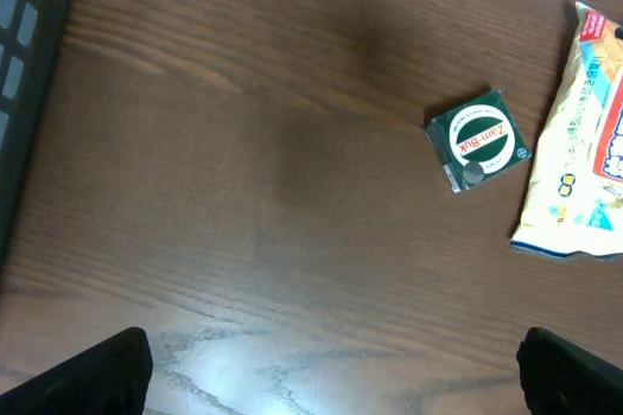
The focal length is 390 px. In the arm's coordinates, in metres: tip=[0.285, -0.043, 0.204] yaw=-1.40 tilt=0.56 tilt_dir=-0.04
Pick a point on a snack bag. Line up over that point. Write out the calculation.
Snack bag: at (620, 173)
Where the gripper would land: (294, 281)
Error right in the picture ≈ 0.247 m
Error up in the picture ≈ 0.086 m
Picture right, in the arm's axes = (cos(yaw), sin(yaw)) = (cos(-1.40), sin(-1.40)) = (0.170, -0.985)
Picture up, in the arm's axes = (-sin(yaw), cos(yaw)) = (0.985, 0.170)
Move = error right × picture right + error up × picture up = 0.247 × (0.170, -0.985) + 0.086 × (0.985, 0.170) = (0.127, -0.229) m
New position = tip + move = (0.285, -0.043) + (0.127, -0.229) = (0.412, -0.272) m
Distance to move = √(0.127² + (-0.229)²) = 0.262 m
Lined up before moving (within 0.02 m)? 0.262 ≥ 0.02, so no
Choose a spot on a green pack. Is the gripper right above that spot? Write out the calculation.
Green pack: at (475, 136)
Where the gripper would land: (294, 281)
Error right in the picture ≈ 0.139 m
Error up in the picture ≈ 0.115 m
Picture right, in the arm's axes = (cos(yaw), sin(yaw)) = (cos(-1.40), sin(-1.40)) = (0.170, -0.985)
Picture up, in the arm's axes = (-sin(yaw), cos(yaw)) = (0.985, 0.170)
Move = error right × picture right + error up × picture up = 0.139 × (0.170, -0.985) + 0.115 × (0.985, 0.170) = (0.137, -0.117) m
New position = tip + move = (0.285, -0.043) + (0.137, -0.117) = (0.422, -0.160) m
Distance to move = √(0.137² + (-0.117)²) = 0.180 m
Lined up (within 0.02 m)? 0.180 ≥ 0.02, so no
